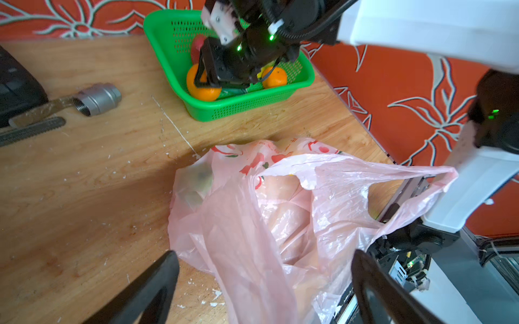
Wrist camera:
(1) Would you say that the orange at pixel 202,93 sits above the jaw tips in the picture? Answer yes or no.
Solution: Yes.
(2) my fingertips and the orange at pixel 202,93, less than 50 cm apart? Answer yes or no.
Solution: Yes.
